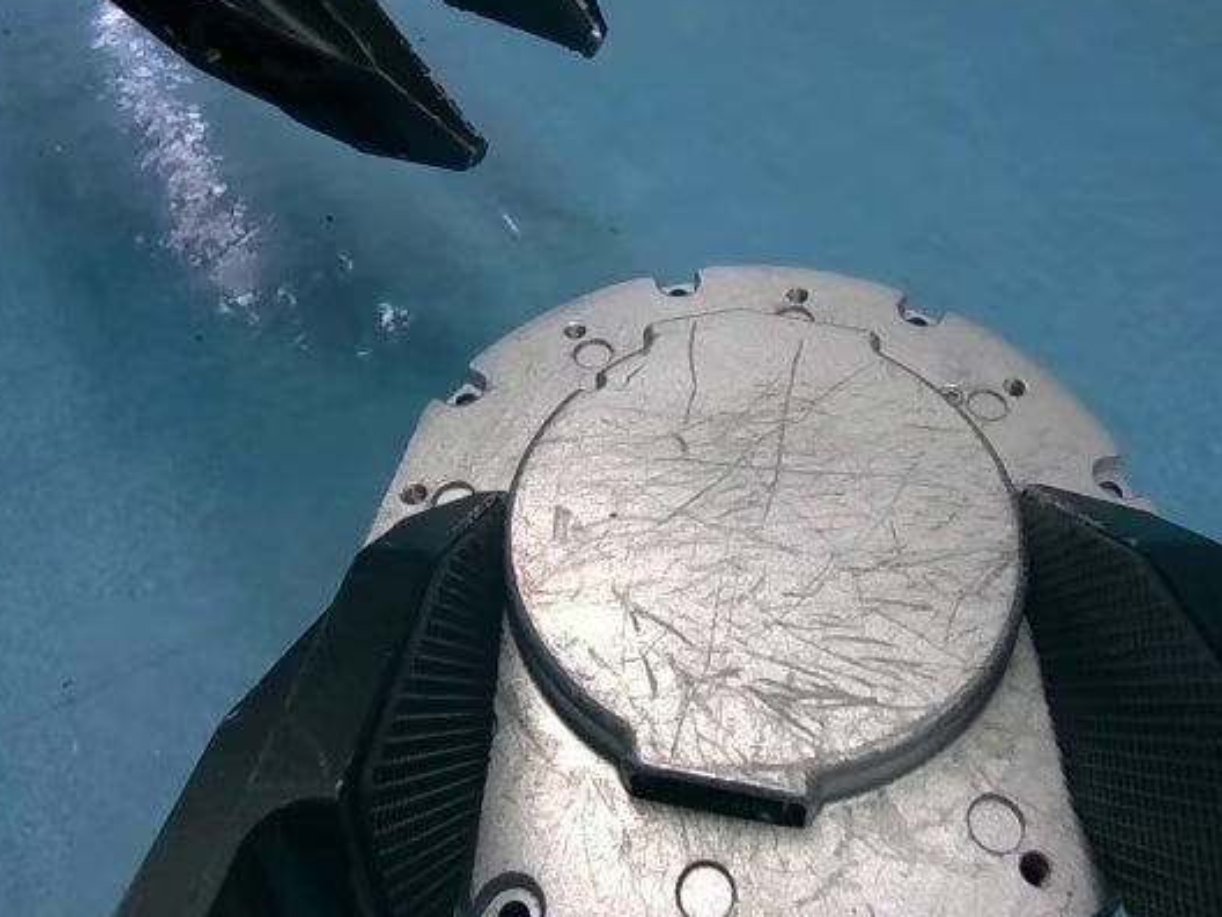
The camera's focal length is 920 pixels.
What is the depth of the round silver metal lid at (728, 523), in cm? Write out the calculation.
Physical span ~ 5.7 cm
Endpoints: (600, 374), (927, 755)
Apparent span = sqrt((927 - 600)**2 + (755 - 374)**2) = 502 px
Depth = focal length * physical span / apparent span = 920 * 5.7 / 502 = 10.4 cm
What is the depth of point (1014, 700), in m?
0.090
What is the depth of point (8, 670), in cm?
13.8
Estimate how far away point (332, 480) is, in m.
0.161
